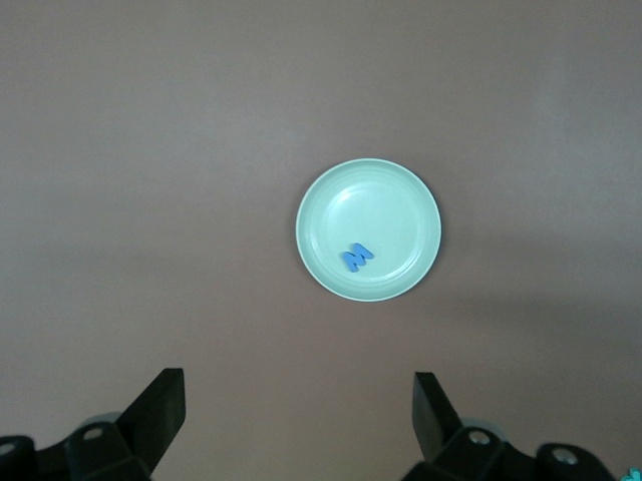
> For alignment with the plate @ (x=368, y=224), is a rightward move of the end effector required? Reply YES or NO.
YES
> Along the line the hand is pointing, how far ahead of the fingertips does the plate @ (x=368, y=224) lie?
~40.0cm
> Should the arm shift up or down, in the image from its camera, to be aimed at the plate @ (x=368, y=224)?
up
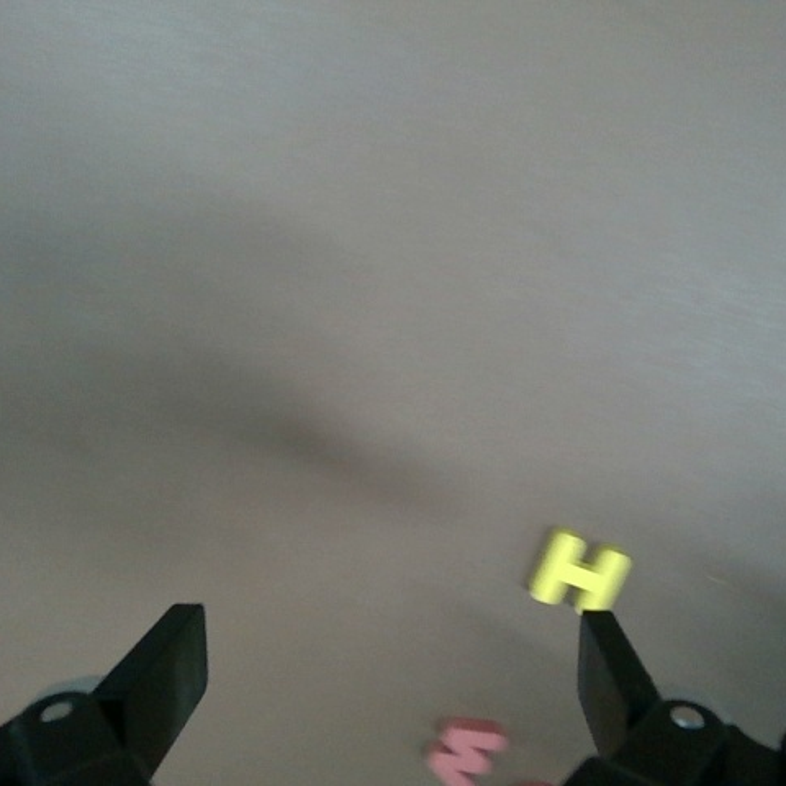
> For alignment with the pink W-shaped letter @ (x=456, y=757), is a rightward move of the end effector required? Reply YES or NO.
YES
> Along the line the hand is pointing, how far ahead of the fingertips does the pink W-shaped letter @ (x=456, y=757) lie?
~10.6cm
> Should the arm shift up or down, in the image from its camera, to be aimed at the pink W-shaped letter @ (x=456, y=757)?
down
